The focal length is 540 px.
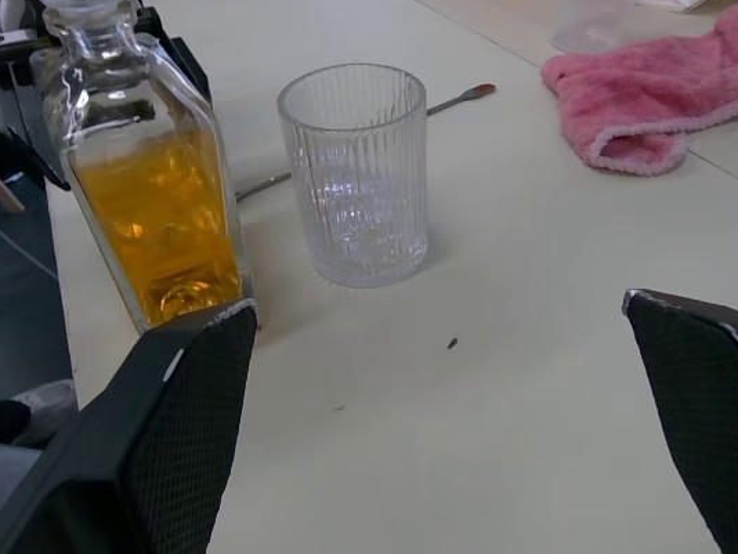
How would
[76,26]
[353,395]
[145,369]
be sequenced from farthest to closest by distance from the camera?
[353,395] → [76,26] → [145,369]

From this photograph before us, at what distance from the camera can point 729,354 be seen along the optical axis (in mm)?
71

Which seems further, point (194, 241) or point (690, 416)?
point (194, 241)

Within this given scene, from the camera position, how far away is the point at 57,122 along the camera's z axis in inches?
7.80

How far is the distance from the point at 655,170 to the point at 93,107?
0.31m

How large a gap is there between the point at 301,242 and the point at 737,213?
0.25 metres

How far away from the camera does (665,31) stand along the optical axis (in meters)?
0.50

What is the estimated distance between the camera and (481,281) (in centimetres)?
28.7

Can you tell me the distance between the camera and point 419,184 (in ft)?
0.87

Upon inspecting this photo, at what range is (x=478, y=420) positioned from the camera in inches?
9.00

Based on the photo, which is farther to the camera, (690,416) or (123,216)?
(123,216)

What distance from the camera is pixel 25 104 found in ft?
0.78

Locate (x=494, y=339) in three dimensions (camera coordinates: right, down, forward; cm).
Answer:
(6.0, 3.0, 25.9)

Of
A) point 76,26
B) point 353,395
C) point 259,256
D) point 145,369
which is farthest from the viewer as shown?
point 259,256

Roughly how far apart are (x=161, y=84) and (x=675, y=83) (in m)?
0.33

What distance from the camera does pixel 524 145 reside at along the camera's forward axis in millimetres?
374

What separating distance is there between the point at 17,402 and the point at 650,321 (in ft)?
4.11

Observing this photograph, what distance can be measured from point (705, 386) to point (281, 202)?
0.30 metres

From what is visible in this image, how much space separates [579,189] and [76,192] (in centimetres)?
27.3

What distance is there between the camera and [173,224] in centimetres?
22.3

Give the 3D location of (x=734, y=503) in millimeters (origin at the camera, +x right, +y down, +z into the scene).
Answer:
(50, 31, 72)

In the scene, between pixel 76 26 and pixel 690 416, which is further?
pixel 76 26

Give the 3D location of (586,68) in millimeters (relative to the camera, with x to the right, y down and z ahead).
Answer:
(158, -152, 388)
